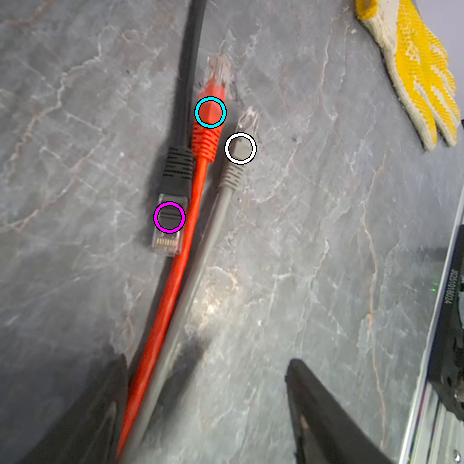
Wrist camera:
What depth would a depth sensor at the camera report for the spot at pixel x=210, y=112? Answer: It's roughly 4.7 inches from the lens.
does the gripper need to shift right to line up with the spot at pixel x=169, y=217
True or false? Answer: False.
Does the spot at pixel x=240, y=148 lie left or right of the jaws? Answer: I'm going with right.
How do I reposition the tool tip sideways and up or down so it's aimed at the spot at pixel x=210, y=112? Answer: 0.3 inches to the right and 3.1 inches up should do it.
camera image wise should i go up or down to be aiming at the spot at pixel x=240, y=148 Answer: Camera frame says up.
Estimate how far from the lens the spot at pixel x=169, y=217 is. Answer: About 4.4 inches from the camera.
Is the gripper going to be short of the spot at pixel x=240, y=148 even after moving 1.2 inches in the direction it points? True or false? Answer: True.
